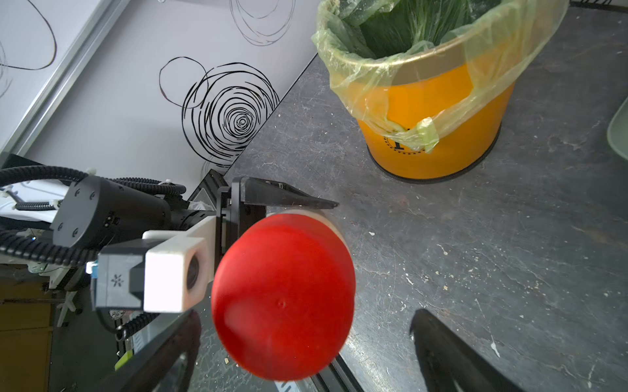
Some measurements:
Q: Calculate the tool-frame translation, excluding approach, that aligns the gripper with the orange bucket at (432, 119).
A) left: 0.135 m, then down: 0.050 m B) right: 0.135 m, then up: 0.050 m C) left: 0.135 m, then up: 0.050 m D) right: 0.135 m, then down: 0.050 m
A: B
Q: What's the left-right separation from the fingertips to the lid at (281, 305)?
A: Left: 0.011 m.
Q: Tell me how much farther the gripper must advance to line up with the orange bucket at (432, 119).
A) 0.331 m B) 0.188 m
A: B
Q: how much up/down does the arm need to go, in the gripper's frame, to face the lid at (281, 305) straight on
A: Up: 0.008 m.
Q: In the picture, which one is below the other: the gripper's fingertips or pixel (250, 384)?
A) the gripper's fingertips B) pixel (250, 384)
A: B
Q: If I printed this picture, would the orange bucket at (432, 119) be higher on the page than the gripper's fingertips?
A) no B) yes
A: B
